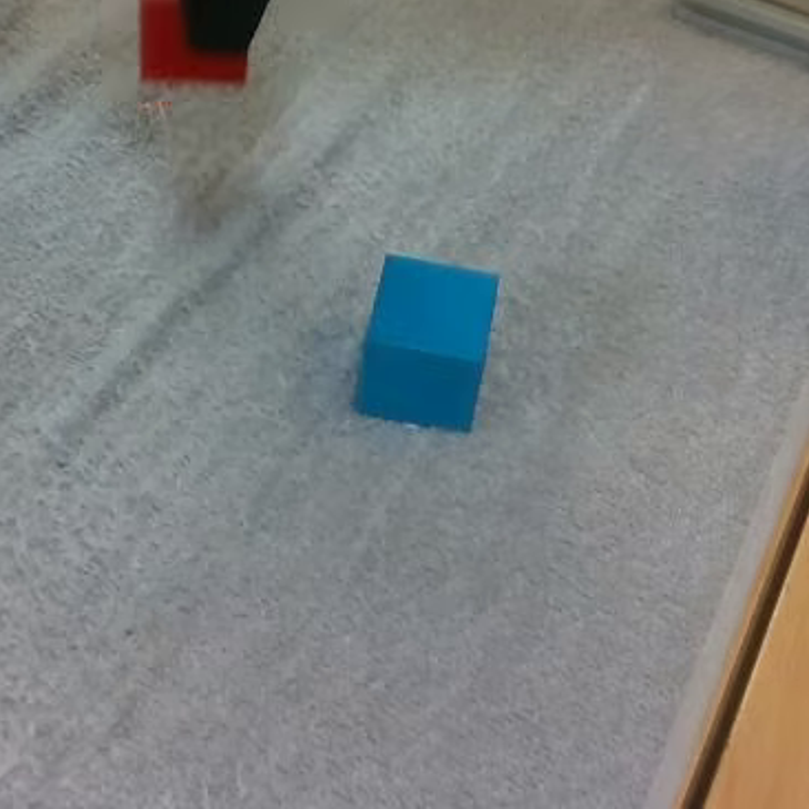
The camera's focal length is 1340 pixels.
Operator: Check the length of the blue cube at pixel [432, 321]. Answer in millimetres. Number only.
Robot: 57
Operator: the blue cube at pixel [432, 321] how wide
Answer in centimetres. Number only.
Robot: 4.0
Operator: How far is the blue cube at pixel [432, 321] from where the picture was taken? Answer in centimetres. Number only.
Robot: 45.7
